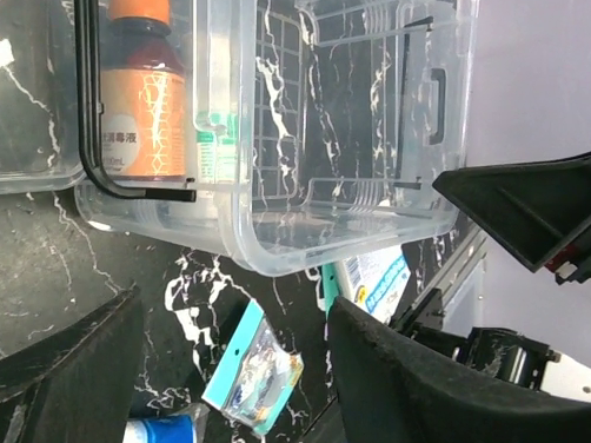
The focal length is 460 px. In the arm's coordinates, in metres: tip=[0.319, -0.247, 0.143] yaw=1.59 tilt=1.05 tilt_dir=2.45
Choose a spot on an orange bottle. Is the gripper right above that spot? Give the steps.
Orange bottle: at (144, 71)
Spot straight below the gripper: (50, 256)
Offset right in the picture ≈ 0.029 m
Offset up in the picture ≈ 0.087 m
Picture right, in the arm's axes = (cos(yaw), sin(yaw)) = (cos(1.59), sin(1.59)) = (-0.019, 1.000)
Picture up, in the arm's axes = (-sin(yaw), cos(yaw)) = (-1.000, -0.019)
Move = offset right · picture right + offset up · picture up = 0.029 · (-0.019, 1.000) + 0.087 · (-1.000, -0.019) = (-0.088, 0.027) m
Target = tip + move = (0.319, -0.247) + (-0.088, 0.027) = (0.231, -0.220) m
Length of the move = √((-0.088)² + 0.027²) = 0.092 m
Lined up (within 0.02 m)? 0.092 ≥ 0.02, so no
